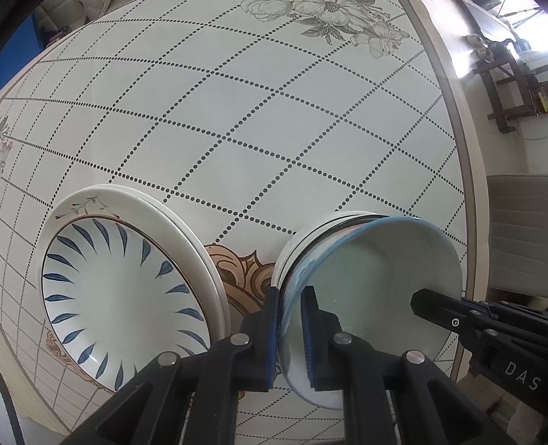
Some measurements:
Query: What depth does the camera see the spot at pixel column 317, row 397 at? Answer in millimetres. Number only.
Result: 91
Query: Let me know the depth of the spot at pixel column 232, row 136. Answer in millimetres. Number only.
Result: 183
Query: Estimate depth: the spot at pixel column 155, row 402. Answer in millimetres. Number only.
Result: 43
Query: how much farther is the spot at pixel column 410, row 183 compared to the spot at pixel column 200, row 295
Answer in millimetres. Number only.
Result: 55
Query: Determine the distance from the spot at pixel column 232, row 136 to the spot at pixel column 194, row 189. Answer in millimetres. Number only.
Result: 53
Query: How far is the spot at pixel column 194, row 189 from me, looking through this camera? Answer in millimetres. Number only.
Result: 184
Query: How far would I have to move to get from the spot at pixel column 200, row 295 to the spot at pixel column 234, row 114 in a straight line? Answer in millimetres. Number only.
Result: 144
Query: What's the 3D distance the spot at pixel column 410, row 183 to the spot at pixel column 317, row 397? Answer in millimetres. Number only.
Result: 203
